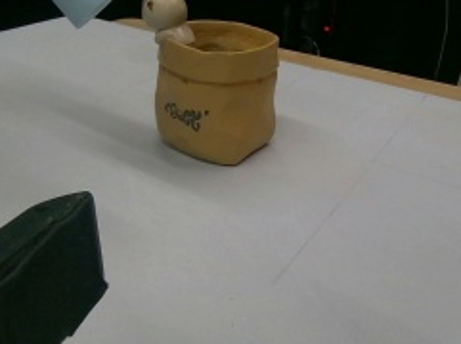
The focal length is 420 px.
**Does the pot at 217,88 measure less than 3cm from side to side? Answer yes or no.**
No

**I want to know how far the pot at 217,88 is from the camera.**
Approximately 0.249m

